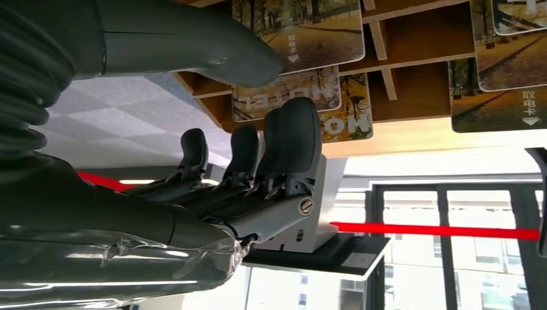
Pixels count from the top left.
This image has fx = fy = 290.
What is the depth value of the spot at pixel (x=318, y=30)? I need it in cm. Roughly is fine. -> Approximately 12 centimetres.
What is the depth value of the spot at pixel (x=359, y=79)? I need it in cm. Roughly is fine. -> Approximately 15 centimetres.
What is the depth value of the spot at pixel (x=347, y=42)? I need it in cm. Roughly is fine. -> Approximately 12 centimetres.
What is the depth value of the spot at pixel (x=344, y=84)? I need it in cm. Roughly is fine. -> Approximately 15 centimetres.
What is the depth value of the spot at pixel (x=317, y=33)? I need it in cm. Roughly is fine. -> Approximately 12 centimetres.
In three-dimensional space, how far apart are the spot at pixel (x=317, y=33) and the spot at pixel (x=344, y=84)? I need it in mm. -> Approximately 38 millimetres.
